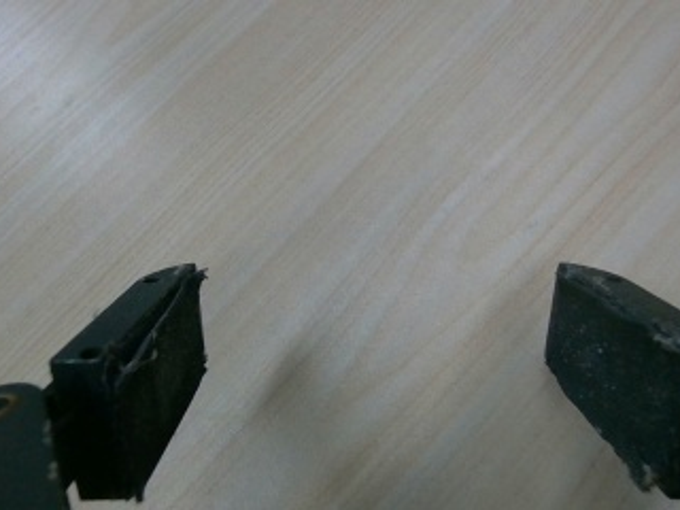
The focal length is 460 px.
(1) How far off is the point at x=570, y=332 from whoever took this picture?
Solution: 8.5 centimetres
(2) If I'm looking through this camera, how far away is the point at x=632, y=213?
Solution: 11.9 centimetres
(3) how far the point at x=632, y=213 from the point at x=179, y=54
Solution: 17.0 centimetres
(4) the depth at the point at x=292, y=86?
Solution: 16.3 centimetres
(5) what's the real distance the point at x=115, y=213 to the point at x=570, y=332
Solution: 14.3 centimetres
